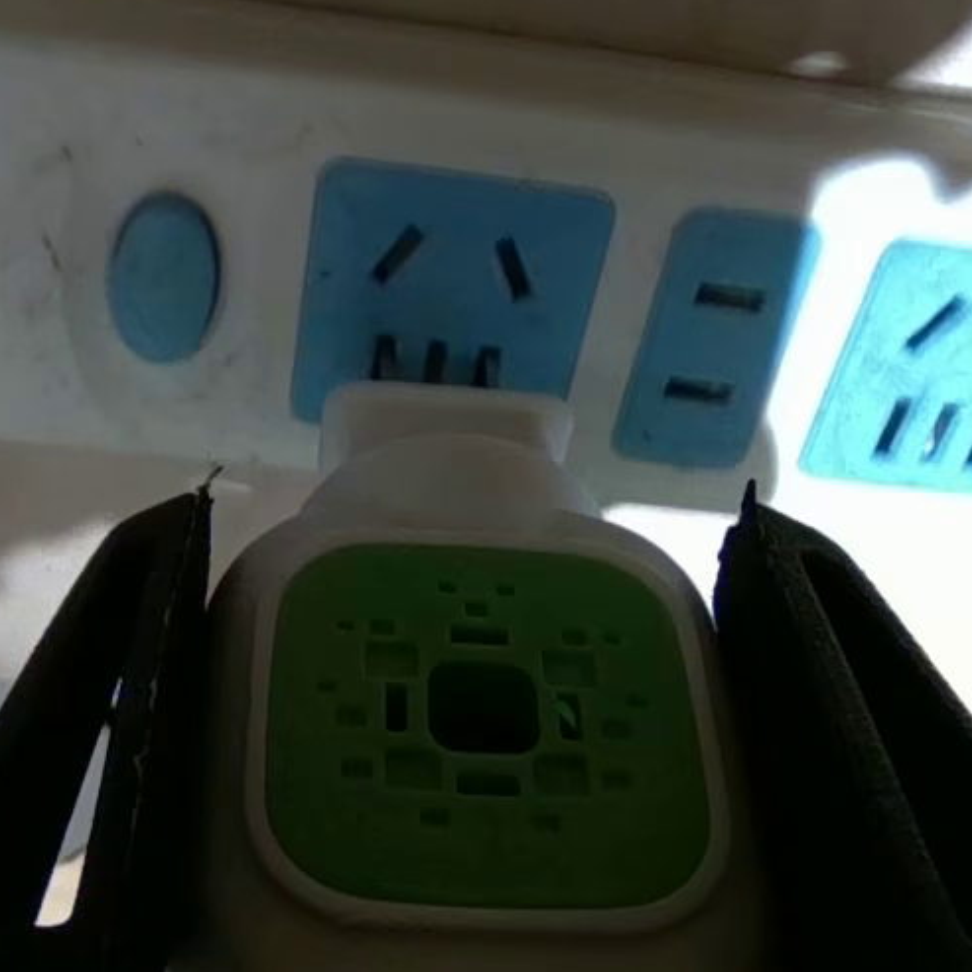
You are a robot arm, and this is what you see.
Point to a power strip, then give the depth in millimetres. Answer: (2, 217), 144mm
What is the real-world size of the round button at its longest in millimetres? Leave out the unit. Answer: 20
